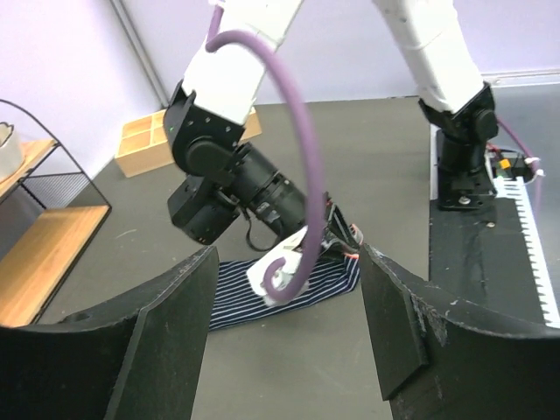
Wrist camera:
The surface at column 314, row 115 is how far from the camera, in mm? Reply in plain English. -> The distance from the camera to the surface at column 314, row 115 is 769mm.
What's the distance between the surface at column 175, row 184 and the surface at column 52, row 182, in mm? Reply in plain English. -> The actual distance between the surface at column 175, row 184 and the surface at column 52, row 182 is close to 275mm.
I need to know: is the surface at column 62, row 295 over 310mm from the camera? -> yes
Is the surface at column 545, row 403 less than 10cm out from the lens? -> yes
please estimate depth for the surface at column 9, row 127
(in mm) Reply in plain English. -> The surface at column 9, row 127 sits 508mm from the camera.
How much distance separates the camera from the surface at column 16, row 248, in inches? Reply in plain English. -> The surface at column 16, row 248 sits 24.3in from the camera.
